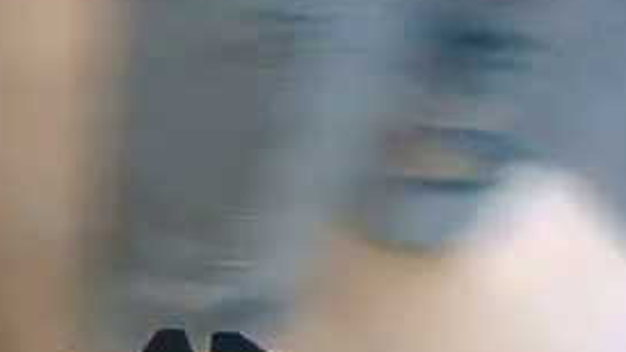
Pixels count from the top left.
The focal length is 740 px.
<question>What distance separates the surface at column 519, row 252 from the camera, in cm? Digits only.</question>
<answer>27.6</answer>
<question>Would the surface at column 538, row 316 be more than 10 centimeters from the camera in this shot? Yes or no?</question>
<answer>yes</answer>
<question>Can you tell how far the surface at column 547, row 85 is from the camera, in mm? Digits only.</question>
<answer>207</answer>
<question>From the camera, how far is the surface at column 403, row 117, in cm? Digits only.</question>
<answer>22.7</answer>
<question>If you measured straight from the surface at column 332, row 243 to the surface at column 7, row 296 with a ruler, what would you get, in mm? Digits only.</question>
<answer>200</answer>
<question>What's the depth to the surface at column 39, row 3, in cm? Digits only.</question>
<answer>30.3</answer>
